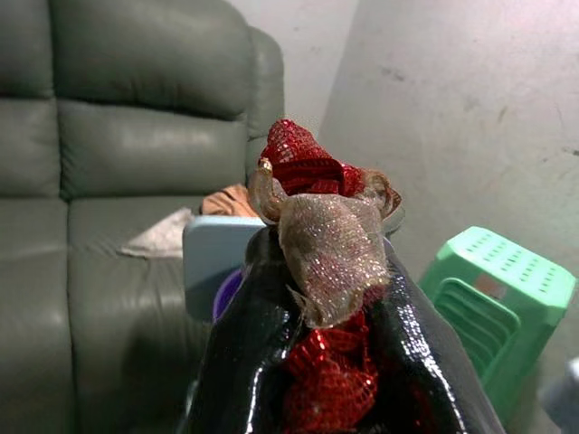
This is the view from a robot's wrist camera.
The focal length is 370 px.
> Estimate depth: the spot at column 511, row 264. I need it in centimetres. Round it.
83 centimeters
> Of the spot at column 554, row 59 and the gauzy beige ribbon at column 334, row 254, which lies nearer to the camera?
the gauzy beige ribbon at column 334, row 254
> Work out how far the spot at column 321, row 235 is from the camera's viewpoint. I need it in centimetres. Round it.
6 centimeters
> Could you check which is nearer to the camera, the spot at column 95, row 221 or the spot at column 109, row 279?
the spot at column 109, row 279
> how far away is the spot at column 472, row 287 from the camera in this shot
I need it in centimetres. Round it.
79 centimeters
